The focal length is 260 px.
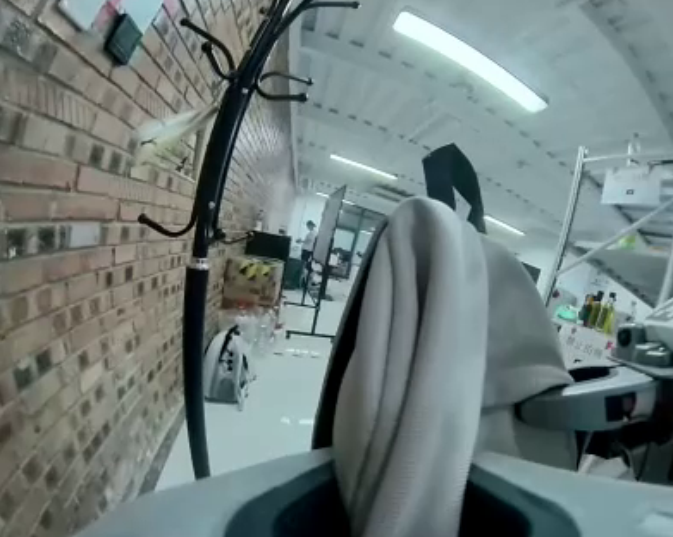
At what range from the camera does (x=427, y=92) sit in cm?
253.9

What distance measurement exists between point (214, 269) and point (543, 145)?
3.602m

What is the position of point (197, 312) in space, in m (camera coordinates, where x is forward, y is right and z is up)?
(0.541, -0.300, -0.083)

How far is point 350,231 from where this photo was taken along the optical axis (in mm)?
4781

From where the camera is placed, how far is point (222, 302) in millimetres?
2042

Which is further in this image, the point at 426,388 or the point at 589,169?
the point at 589,169

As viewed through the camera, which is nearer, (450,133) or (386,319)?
(386,319)

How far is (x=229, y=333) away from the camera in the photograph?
1580 mm

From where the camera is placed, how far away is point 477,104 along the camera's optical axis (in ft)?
7.793

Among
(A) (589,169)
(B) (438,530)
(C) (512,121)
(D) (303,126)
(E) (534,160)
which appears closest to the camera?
(B) (438,530)

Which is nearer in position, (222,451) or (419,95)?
(222,451)

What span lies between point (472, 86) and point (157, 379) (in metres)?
3.235

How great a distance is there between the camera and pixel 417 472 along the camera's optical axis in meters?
0.058

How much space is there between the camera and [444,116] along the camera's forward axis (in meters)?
2.859

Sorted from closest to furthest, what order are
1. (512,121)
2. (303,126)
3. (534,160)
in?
1. (512,121)
2. (534,160)
3. (303,126)

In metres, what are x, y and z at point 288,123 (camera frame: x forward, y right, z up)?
(3.124, -0.624, 1.762)

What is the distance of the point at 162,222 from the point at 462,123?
327.4 centimetres

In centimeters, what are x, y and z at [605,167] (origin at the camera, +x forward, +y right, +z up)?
(100.1, 147.1, 68.7)

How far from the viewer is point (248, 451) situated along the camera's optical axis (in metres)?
1.158

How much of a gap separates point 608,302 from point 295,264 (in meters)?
3.783

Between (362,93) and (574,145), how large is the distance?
2.530 m

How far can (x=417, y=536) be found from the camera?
0.051 meters

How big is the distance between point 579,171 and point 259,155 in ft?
7.473
